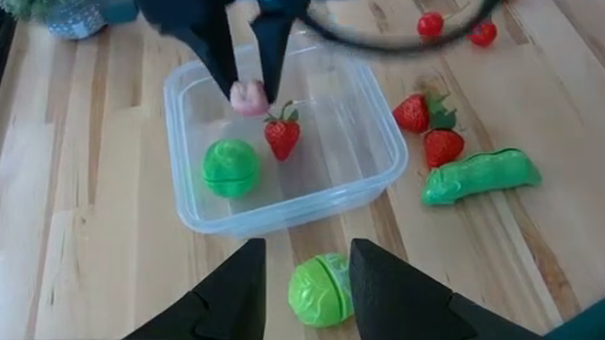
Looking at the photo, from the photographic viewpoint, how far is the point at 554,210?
338 millimetres

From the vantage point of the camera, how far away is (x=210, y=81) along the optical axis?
0.401m

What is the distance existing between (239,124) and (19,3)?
281 mm

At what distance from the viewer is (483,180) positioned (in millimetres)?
331

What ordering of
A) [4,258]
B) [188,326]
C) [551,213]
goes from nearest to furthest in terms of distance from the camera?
[188,326]
[551,213]
[4,258]

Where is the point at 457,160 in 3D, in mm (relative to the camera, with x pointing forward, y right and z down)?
(370, 134, -8)

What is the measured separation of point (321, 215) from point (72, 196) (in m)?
0.248

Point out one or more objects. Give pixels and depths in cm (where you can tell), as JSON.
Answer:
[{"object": "small strawberry", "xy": [281, 135], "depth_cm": 36.4}, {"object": "tupperware", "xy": [288, 197]}, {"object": "cabbage", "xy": [316, 290], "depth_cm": 28.9}]

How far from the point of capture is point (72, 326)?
12.94 inches

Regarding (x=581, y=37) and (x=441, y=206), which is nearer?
(x=441, y=206)

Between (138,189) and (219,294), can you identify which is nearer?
(219,294)

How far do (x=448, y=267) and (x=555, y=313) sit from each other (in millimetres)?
75

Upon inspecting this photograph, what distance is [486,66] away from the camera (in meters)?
0.427

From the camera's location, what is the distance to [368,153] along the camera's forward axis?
1.246 ft

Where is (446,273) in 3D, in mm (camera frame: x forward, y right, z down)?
(319, 109, 79)

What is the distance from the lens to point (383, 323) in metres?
0.082

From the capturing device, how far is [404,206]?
1.159ft

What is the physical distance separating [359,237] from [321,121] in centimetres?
12.4
